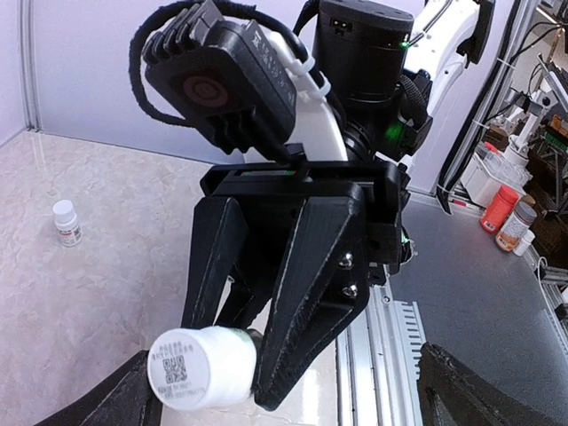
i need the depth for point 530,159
roughly 309.6 cm
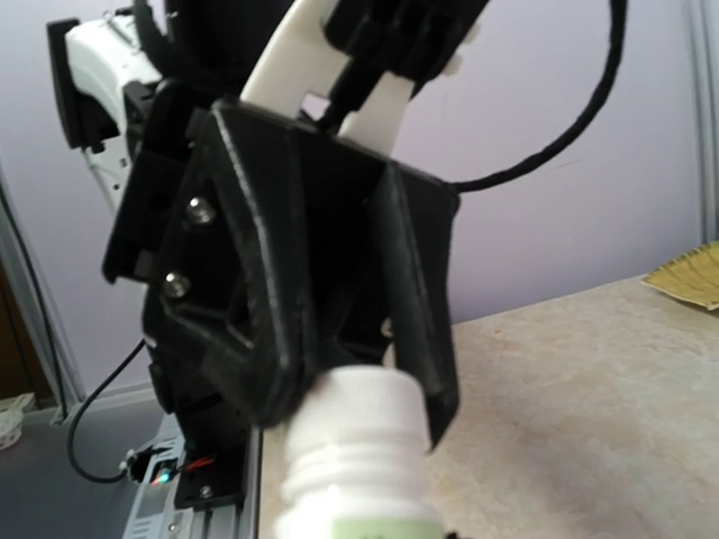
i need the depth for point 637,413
roughly 50.3 cm
